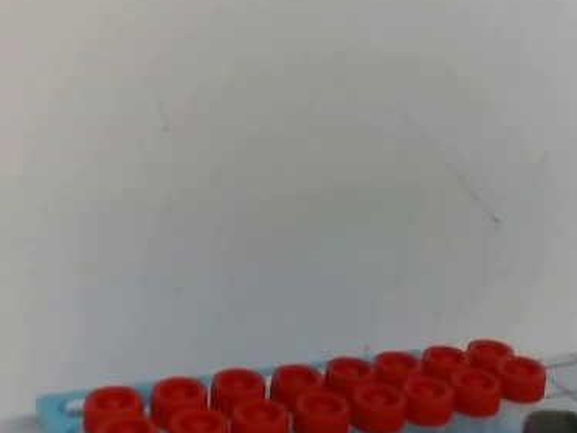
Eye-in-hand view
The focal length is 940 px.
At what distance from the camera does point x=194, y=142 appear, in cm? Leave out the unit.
61.2
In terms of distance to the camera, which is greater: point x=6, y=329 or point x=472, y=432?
point x=6, y=329
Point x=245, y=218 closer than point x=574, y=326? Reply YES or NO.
YES.
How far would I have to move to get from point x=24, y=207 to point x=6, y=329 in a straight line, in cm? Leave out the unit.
8.0
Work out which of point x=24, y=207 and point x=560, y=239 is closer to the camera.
point x=24, y=207
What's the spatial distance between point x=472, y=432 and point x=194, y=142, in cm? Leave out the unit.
25.2
